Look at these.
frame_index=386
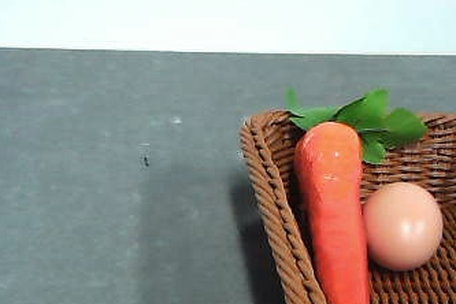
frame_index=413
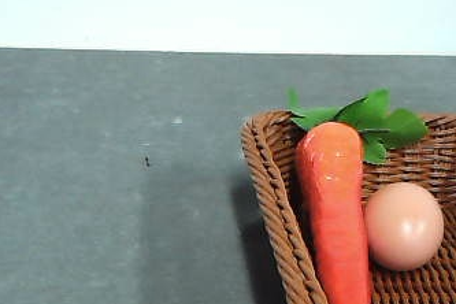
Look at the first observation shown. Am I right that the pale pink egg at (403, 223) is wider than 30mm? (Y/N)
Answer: Y.
